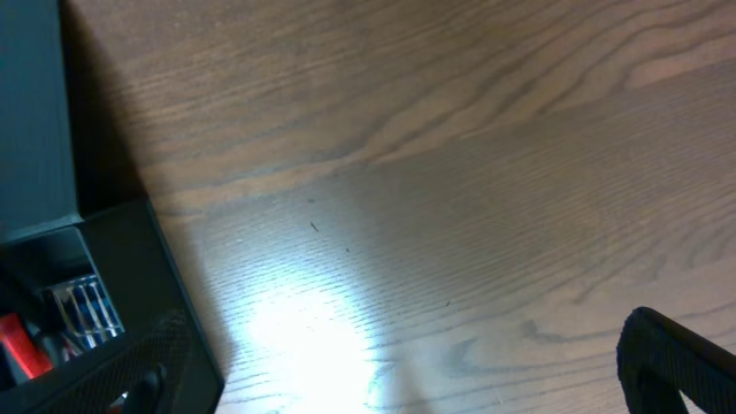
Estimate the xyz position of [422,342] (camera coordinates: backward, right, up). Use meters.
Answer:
(-0.342, 0.053, -0.126)

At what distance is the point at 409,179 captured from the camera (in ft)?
1.023

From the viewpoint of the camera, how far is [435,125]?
0.304 metres

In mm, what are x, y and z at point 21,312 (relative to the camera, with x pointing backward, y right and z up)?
(-287, -267, -83)

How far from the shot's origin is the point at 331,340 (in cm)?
33.4

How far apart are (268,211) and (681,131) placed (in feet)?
1.192

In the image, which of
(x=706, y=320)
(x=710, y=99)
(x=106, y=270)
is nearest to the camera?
(x=106, y=270)

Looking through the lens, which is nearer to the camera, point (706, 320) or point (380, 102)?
point (380, 102)

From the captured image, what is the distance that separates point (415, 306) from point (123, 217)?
0.797ft

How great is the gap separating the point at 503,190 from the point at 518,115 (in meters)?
0.063

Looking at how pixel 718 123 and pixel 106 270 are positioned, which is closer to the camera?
pixel 106 270

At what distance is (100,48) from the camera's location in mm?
274

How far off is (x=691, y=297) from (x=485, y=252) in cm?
21.7

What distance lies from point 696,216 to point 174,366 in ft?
1.425

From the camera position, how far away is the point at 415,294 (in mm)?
333

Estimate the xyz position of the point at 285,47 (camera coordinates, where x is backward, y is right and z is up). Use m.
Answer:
(-0.284, -0.060, 0.120)

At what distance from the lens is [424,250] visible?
12.79 inches

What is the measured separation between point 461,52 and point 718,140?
247 millimetres

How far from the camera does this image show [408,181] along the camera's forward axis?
1.023 ft

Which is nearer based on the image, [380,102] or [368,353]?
[380,102]

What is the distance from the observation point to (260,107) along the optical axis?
0.954ft

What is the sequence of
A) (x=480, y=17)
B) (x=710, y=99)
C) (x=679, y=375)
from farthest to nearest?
(x=710, y=99) → (x=480, y=17) → (x=679, y=375)

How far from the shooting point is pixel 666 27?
11.98 inches
